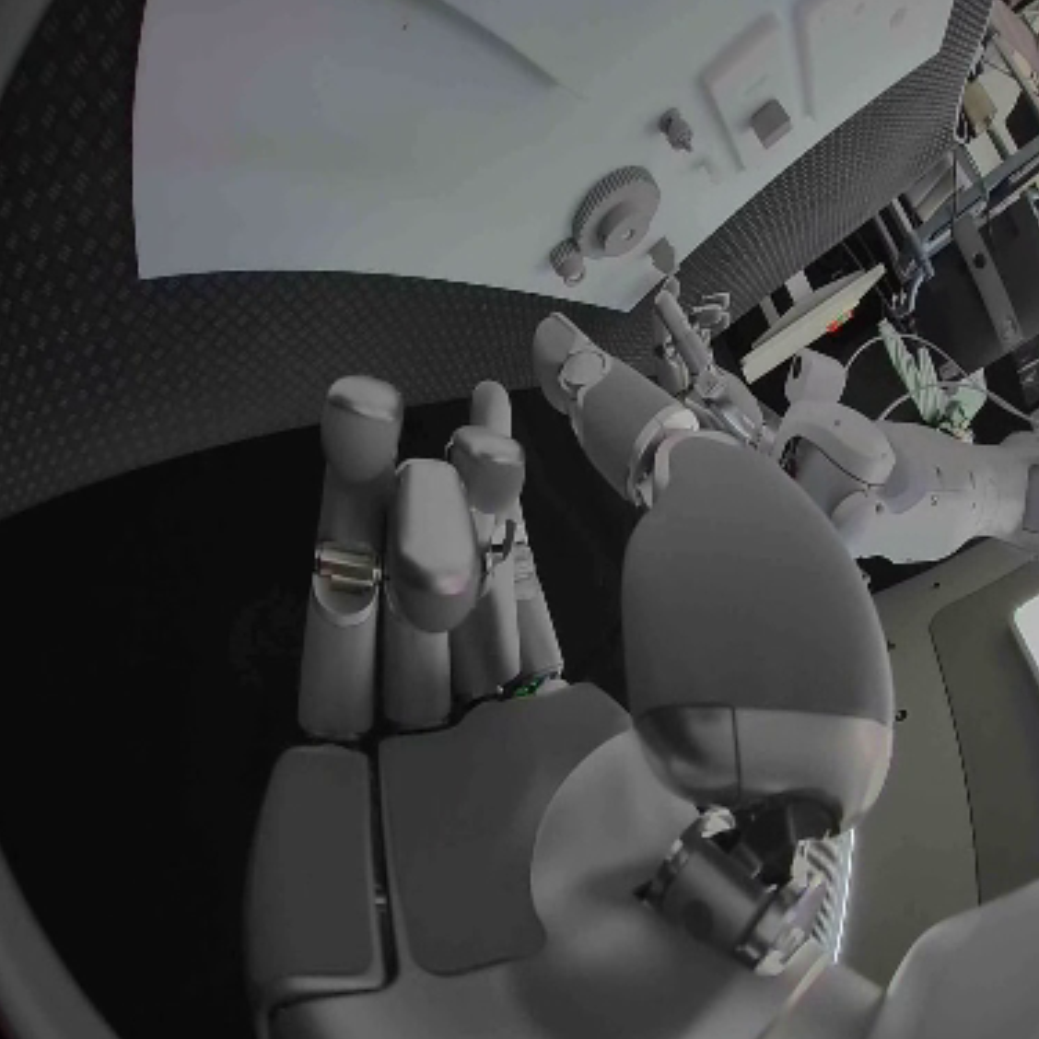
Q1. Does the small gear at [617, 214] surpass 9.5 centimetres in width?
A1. No.

